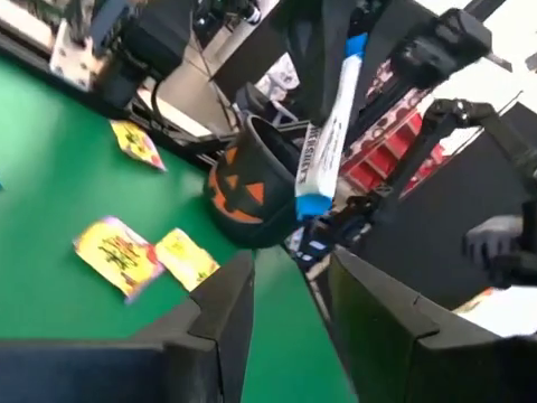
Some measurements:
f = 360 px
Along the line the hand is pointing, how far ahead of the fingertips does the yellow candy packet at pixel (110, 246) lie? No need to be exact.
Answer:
I'd say 8 in.
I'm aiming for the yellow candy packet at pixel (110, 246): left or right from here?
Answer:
left
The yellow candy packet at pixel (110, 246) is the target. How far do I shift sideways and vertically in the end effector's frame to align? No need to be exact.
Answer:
It's 6 in to the left and 4 in down.
